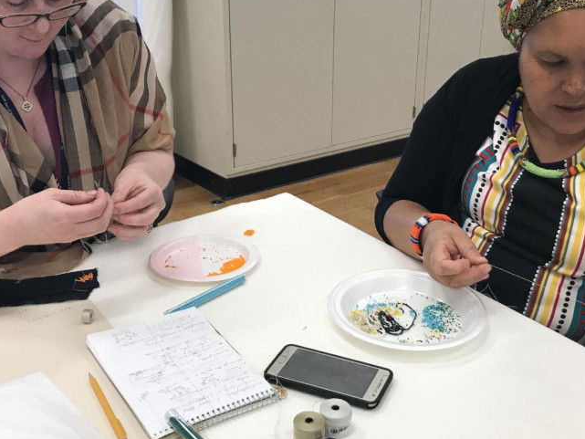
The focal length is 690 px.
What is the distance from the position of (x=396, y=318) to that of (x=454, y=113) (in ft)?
1.55

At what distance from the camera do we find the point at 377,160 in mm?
3838

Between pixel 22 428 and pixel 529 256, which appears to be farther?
pixel 529 256

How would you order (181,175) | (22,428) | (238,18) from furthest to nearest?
(181,175)
(238,18)
(22,428)

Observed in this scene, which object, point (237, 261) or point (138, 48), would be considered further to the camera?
point (138, 48)

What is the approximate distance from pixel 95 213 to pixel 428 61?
119 inches

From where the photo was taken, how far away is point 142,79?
146 centimetres

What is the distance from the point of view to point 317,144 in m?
3.52

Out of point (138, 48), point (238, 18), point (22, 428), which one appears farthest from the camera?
point (238, 18)

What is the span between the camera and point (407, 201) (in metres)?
1.39

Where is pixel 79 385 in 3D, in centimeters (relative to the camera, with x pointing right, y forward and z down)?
(-28, 92, 21)

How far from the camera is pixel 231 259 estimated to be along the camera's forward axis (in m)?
1.23

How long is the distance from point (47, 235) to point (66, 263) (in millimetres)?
172

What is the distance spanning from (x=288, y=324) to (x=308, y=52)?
2441 mm

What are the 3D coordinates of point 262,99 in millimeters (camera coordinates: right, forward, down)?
(-139, 3223, -563)

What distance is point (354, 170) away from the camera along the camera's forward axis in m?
3.73

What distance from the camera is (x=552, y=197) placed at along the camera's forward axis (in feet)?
3.98

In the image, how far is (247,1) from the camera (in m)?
3.01

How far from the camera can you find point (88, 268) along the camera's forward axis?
1217 mm

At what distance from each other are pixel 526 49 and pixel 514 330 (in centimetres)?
47

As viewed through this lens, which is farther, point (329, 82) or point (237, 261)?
point (329, 82)

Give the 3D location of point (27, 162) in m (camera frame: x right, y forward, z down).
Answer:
(-0.48, 1.26, -0.10)

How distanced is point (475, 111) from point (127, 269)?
70cm
